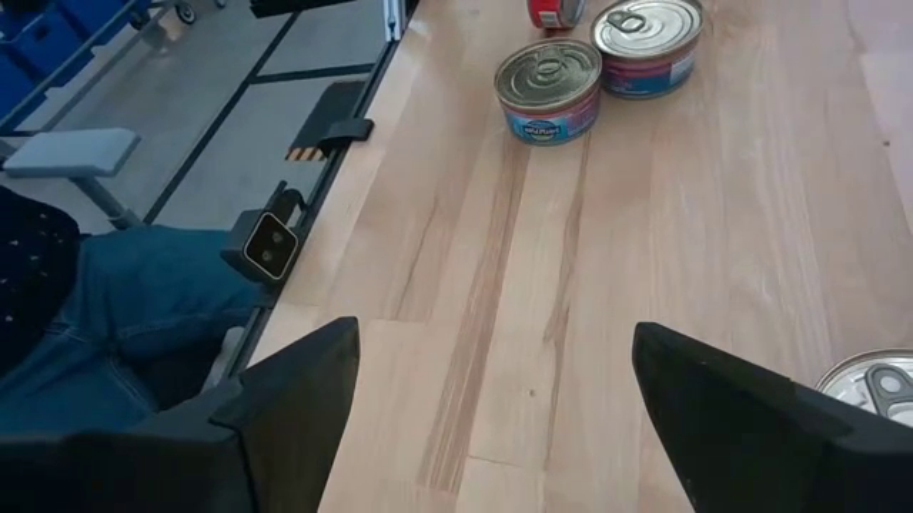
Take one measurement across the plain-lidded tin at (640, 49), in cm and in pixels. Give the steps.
Real size: about 7.1 cm
Edge pixels: (599, 49), (695, 49)
Size in pixels = 695 - 599 = 96 px
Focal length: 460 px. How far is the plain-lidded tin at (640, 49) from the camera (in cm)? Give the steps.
Distance = focal length * real size / size in pixels = 460 * 7.1 / 96 = 34.0 cm
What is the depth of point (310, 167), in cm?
181.1
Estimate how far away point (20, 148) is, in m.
0.809
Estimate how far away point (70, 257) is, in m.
0.665
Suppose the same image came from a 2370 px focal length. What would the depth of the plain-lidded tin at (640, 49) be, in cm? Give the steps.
Distance = focal length * real size / size in pixels = 2370 * 7.1 / 96 = 175.3 cm
